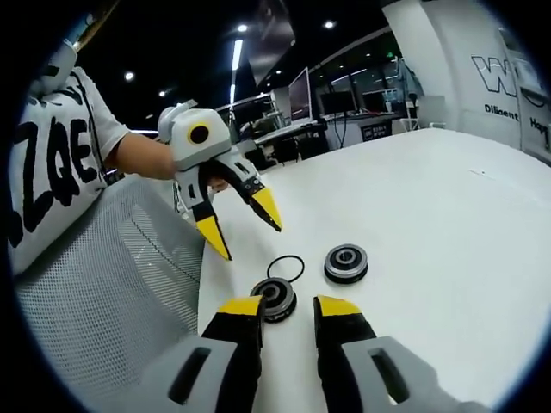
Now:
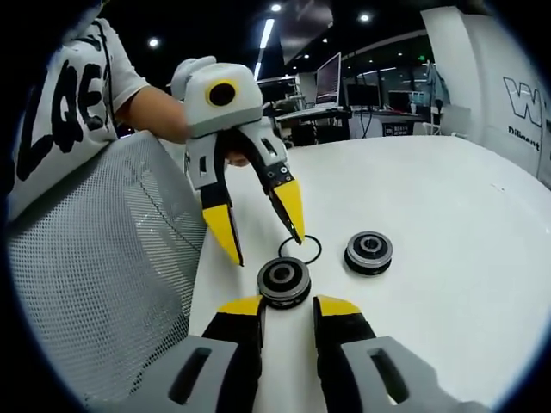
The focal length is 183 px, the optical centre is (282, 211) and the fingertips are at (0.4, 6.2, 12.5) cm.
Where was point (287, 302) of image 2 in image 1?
[278, 315]
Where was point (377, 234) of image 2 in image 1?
[351, 246]
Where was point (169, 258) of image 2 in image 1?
[170, 288]
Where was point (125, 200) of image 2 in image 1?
[124, 241]
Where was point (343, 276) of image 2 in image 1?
[325, 287]
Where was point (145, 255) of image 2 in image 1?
[148, 287]
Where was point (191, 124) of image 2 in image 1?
[177, 160]
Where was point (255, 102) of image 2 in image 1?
[225, 137]
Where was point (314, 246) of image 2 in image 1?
[298, 264]
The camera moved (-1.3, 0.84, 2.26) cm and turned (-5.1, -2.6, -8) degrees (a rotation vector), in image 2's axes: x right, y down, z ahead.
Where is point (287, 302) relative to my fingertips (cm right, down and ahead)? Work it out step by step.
Same point in image 1: (278, 315)
Lens distortion: too large to triangulate
Depth by eye ≈ 12.1 cm
Right of the camera ≈ 0.4 cm
Down from the camera ≈ 6.6 cm
From the fingertips = (right, down, depth) - fingertips = (0.4, 6.6, 12.1) - (0.4, 6.2, 12.5) = (0.0, 0.4, -0.4) cm
Between the fingers? yes
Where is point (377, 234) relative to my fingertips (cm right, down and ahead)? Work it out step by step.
Same point in image 1: (351, 246)
Lens distortion: too large to triangulate
Depth by eye ≈ 15.2 cm
Right of the camera ≈ 8.8 cm
Down from the camera ≈ 2.1 cm
From the fingertips = (right, down, depth) - fingertips = (8.8, 2.1, 15.2) - (0.4, 6.2, 12.5) = (8.4, -4.1, 2.7) cm
Between the fingers? no
